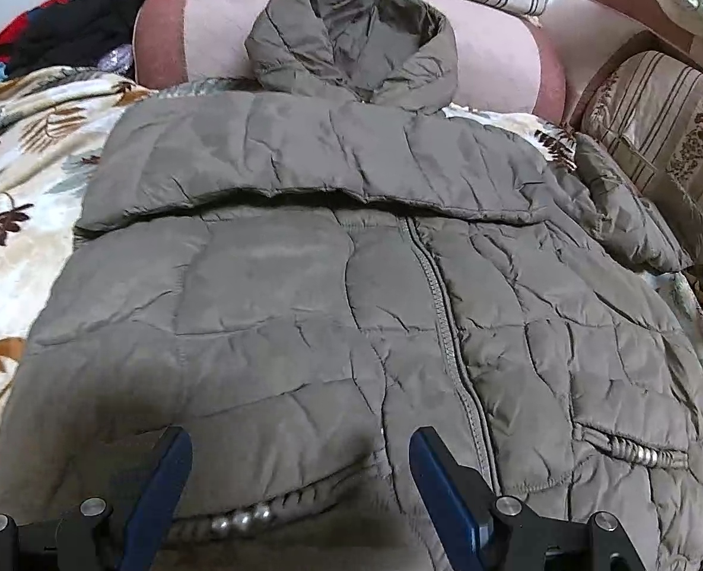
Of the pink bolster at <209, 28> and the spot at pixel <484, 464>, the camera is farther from the pink bolster at <209, 28>.
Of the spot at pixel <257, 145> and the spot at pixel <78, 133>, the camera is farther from the spot at pixel <78, 133>.
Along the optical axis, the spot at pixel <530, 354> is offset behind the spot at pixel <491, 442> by 4.2 cm.
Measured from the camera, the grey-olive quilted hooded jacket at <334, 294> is 20.7 cm away.
